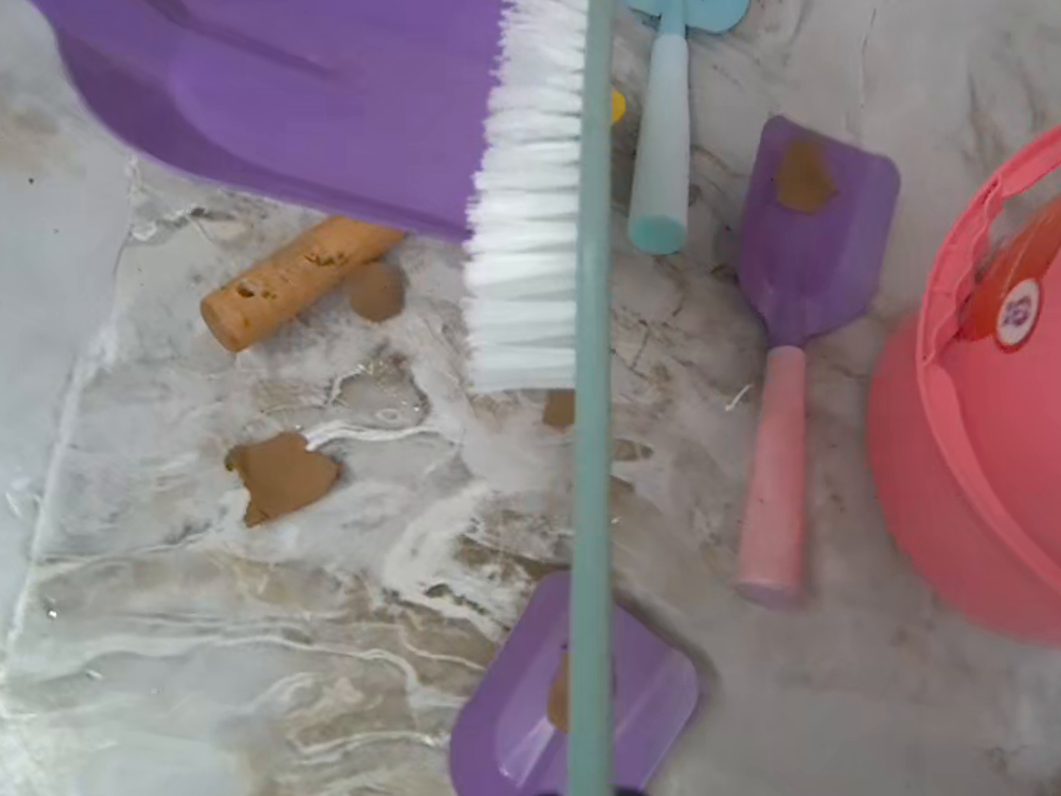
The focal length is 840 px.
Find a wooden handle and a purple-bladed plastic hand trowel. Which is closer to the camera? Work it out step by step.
Wooden handle: pixel (294, 278), depth: about 30.5 cm
Purple-bladed plastic hand trowel: pixel (810, 256), depth: about 38.6 cm
Comparison: 30.5 < 38.6
Closer: wooden handle
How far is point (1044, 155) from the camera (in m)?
0.33
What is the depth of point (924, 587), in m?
0.37
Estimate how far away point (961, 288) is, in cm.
30.8
